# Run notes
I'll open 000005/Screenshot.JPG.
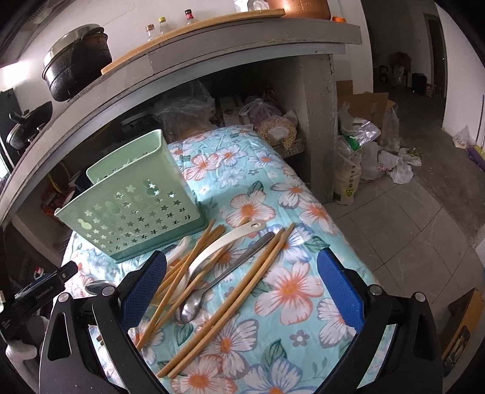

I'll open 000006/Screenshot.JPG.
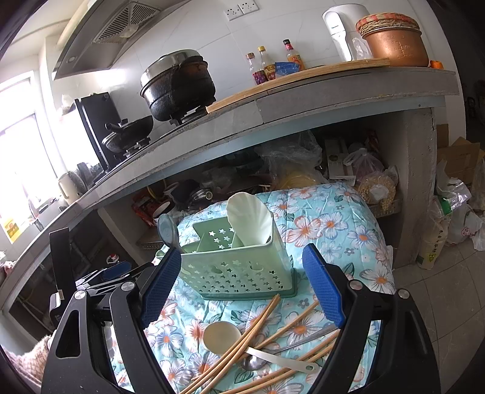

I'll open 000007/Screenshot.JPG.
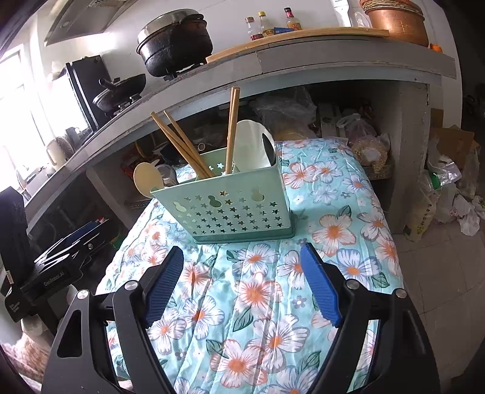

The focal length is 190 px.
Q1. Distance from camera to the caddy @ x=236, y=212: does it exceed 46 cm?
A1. no

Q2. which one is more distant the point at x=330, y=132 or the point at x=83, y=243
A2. the point at x=330, y=132

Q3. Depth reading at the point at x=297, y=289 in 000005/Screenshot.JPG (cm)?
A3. 17.0 cm

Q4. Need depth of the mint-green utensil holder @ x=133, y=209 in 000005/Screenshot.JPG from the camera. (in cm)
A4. 20.1 cm

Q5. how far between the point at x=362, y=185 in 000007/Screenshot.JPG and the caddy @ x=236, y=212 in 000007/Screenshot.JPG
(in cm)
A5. 23.8 cm

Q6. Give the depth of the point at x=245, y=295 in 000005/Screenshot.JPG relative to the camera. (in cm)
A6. 17.6 cm

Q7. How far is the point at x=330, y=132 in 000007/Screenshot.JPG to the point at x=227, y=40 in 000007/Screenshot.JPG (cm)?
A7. 68.7 cm

